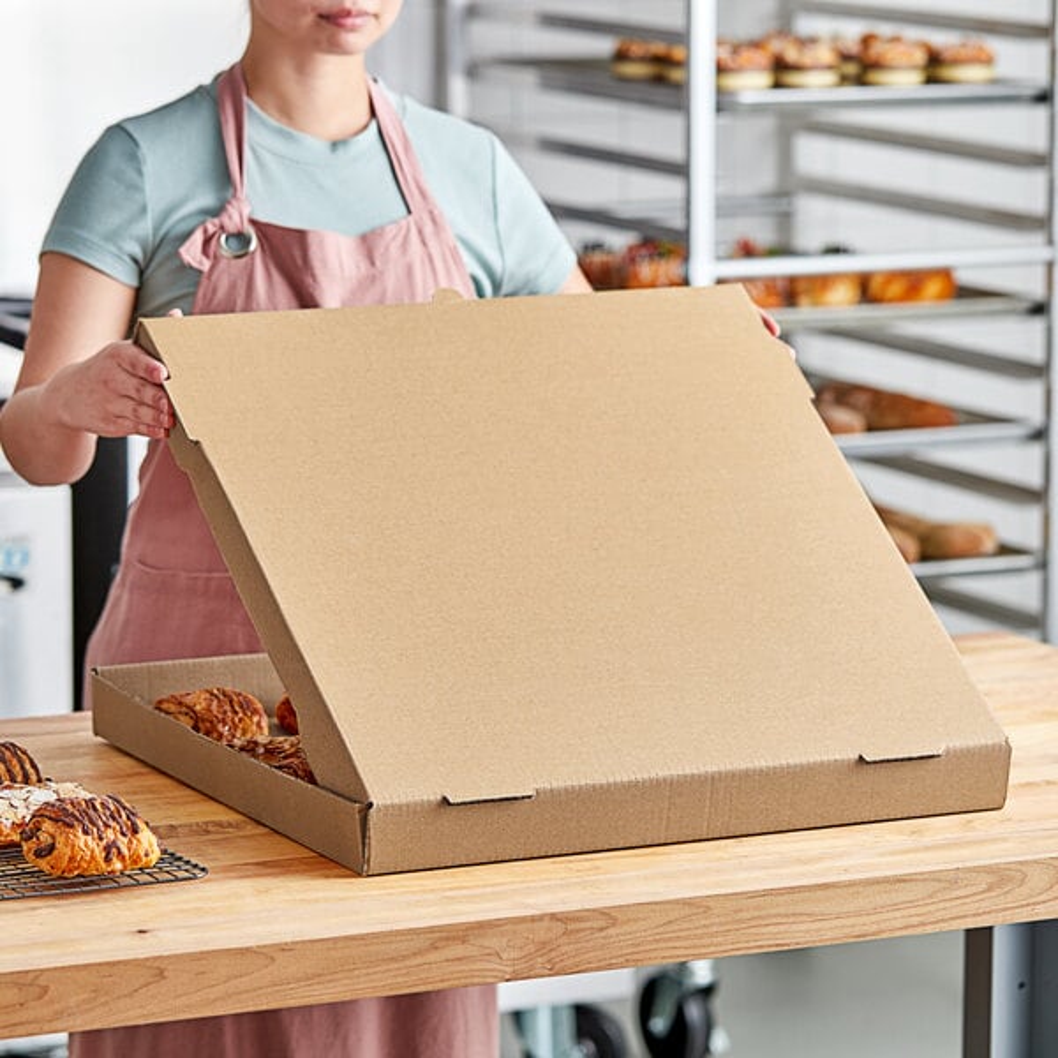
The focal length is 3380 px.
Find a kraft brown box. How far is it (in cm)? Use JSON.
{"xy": [552, 582], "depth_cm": 253.2}
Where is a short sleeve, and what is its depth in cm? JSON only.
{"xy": [104, 210], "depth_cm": 308.7}
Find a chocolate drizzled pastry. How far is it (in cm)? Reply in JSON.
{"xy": [89, 838], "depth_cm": 238.4}
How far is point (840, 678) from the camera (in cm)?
254.7
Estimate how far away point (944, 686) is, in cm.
257.3
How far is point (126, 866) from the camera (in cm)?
239.3
